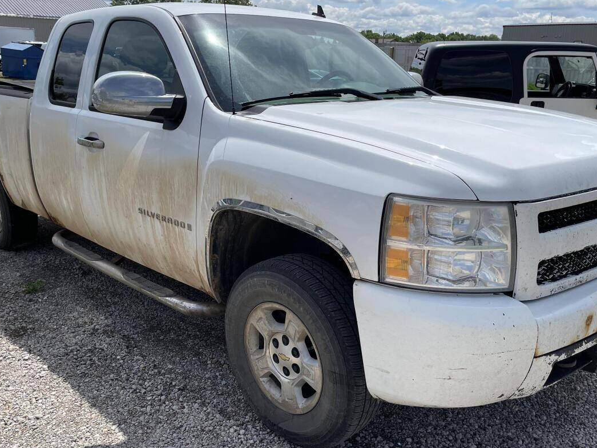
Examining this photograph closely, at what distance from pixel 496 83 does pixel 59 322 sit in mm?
5310

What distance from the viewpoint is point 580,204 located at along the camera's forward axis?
2.20 m

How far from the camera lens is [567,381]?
10.5ft

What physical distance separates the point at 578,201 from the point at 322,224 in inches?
37.2

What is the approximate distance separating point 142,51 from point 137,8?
28 cm

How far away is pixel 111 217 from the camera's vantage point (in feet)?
11.3

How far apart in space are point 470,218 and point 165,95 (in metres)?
1.63

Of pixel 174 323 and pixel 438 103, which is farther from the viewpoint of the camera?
pixel 174 323

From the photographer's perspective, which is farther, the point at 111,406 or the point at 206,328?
the point at 206,328

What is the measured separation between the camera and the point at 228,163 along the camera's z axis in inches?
102

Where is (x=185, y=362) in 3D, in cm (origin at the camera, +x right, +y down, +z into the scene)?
(-65, 80, 340)

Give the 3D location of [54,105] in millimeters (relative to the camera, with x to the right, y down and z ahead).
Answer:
(-1615, -782, 3909)

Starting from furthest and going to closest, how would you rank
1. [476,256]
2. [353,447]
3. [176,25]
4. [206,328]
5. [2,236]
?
1. [2,236]
2. [206,328]
3. [176,25]
4. [353,447]
5. [476,256]

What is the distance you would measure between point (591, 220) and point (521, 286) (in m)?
0.47

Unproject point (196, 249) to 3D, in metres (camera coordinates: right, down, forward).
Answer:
(-0.50, 0.12, 2.88)

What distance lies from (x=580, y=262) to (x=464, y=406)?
73 cm

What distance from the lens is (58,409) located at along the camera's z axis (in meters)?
2.91

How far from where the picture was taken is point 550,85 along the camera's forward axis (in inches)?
280

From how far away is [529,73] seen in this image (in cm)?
678

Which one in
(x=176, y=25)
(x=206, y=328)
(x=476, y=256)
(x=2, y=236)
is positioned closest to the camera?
(x=476, y=256)

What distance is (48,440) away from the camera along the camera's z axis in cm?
266

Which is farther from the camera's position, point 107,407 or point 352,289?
point 107,407

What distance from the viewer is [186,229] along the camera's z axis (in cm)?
290
